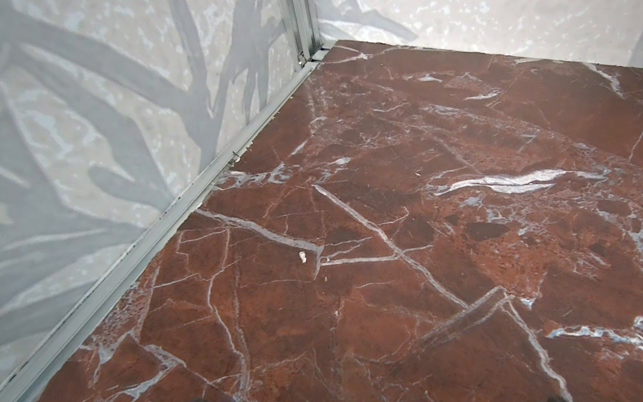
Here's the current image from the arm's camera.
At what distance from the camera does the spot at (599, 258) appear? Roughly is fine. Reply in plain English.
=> Depth: 18 centimetres.
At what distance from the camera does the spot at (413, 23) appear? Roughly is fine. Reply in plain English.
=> Depth: 40 centimetres.
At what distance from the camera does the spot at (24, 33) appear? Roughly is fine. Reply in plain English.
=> Depth: 25 centimetres.
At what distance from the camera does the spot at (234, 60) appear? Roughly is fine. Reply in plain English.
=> Depth: 39 centimetres.
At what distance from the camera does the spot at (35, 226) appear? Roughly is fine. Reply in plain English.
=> Depth: 26 centimetres.
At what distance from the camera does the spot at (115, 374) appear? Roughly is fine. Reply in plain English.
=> Depth: 19 centimetres.
